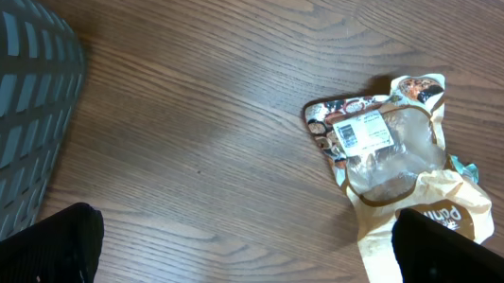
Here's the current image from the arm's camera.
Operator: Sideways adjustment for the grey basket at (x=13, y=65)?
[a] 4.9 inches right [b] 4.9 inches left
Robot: b
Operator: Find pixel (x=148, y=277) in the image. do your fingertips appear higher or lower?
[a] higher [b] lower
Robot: a
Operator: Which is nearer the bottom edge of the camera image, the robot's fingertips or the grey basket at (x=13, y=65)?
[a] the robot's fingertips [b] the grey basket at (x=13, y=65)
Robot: a
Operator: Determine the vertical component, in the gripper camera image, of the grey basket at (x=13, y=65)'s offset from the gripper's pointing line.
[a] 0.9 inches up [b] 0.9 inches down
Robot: a
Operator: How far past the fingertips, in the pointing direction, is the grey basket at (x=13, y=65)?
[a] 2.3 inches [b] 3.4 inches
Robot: b
